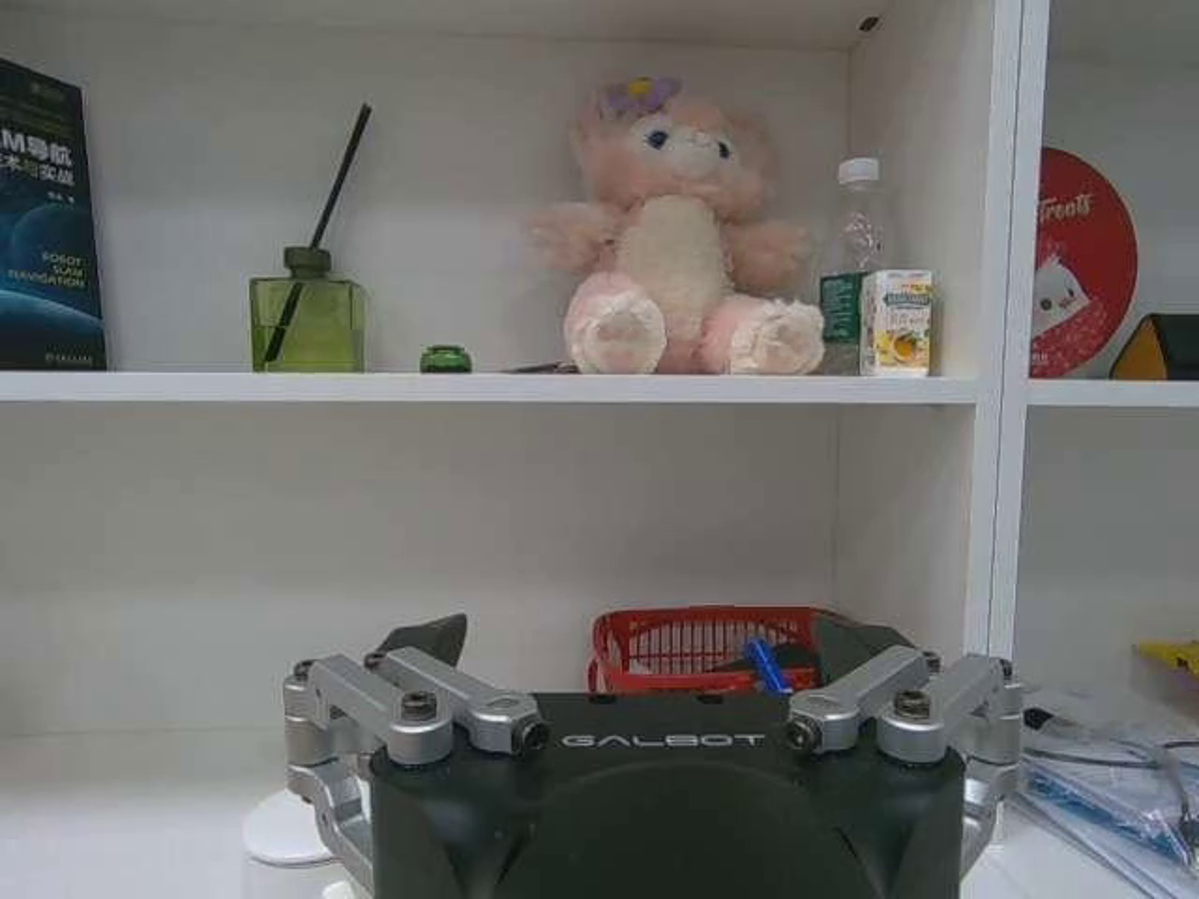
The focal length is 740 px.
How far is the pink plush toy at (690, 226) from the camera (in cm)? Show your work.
Actual size ~ 22.0 cm
Edges: (532, 226), (789, 226)
Apparent size = 789 - 532 = 257 px
Distance = focal length * actual size / apparent size = 740 * 22.0 / 257 = 63.3 cm
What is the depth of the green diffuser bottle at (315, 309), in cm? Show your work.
Actual size ~ 9.8 cm
Edges: (251, 309), (364, 309)
Apparent size = 364 - 251 = 113 px
Distance = focal length * actual size / apparent size = 740 * 9.8 / 113 = 64.2 cm
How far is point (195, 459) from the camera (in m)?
0.703
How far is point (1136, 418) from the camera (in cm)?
77.6
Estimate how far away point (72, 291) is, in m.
0.642
